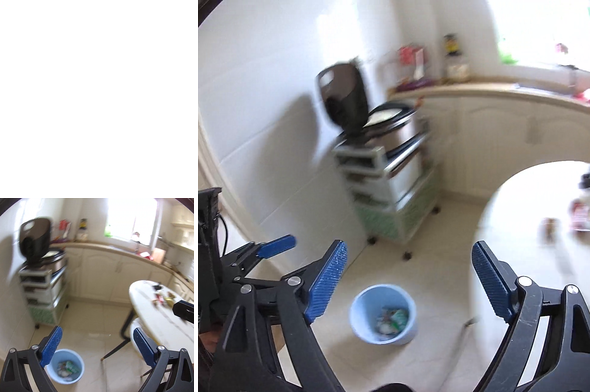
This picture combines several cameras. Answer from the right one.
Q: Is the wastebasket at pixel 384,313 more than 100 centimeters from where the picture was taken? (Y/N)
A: N.
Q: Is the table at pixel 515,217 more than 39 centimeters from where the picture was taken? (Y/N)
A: N.
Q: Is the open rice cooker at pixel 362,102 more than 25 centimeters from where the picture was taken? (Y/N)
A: Y.
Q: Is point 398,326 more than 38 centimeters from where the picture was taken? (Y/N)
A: Y.
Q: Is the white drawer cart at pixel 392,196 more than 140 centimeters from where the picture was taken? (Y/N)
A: N.
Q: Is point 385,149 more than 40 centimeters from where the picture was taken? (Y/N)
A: Y.
